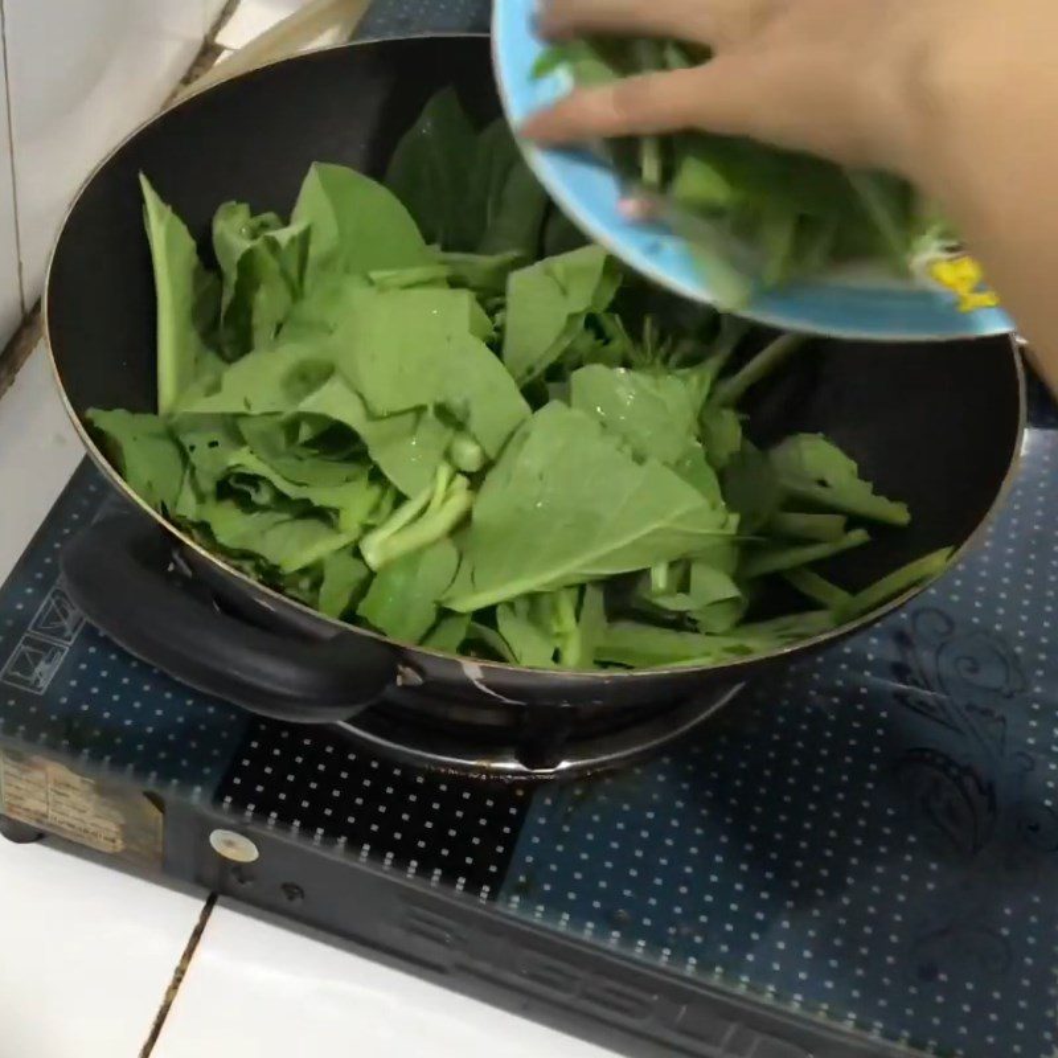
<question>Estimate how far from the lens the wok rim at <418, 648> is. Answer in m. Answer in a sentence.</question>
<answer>Seen from the camera, the wok rim at <418, 648> lies at a depth of 0.620 m.</answer>
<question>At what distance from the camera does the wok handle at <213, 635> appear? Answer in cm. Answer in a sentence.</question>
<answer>The camera is separated from the wok handle at <213, 635> by 60.7 cm.</answer>
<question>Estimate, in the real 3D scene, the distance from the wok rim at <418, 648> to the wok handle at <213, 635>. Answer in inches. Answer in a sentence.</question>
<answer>The straight-line distance between the wok rim at <418, 648> and the wok handle at <213, 635> is 2.4 in.</answer>
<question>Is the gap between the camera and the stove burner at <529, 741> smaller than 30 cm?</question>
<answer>No.</answer>
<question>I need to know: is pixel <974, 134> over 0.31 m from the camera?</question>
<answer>Yes.</answer>
